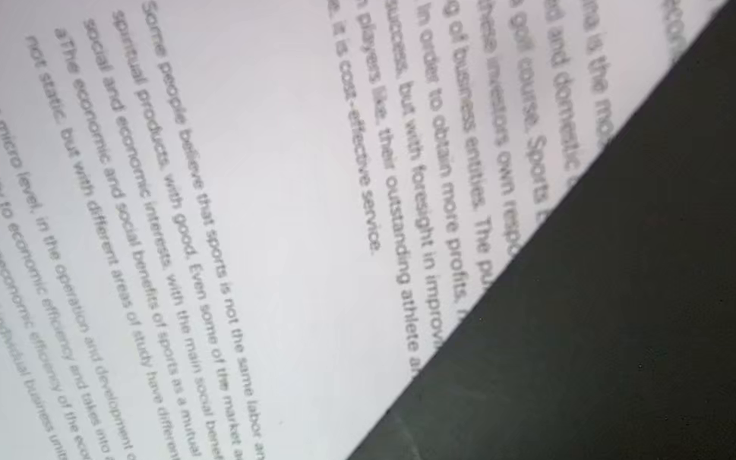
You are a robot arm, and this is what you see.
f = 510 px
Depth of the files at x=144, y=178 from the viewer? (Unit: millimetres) Maybe 111 millimetres.
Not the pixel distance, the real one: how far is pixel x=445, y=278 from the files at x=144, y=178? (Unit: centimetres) Approximately 6.6 centimetres.
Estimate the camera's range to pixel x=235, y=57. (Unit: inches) 4.0 inches.
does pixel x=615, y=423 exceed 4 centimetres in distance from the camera Yes.
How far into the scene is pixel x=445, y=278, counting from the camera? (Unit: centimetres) Its depth is about 9.4 centimetres.
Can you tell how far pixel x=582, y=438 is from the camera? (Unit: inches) Somewhere near 3.1 inches.
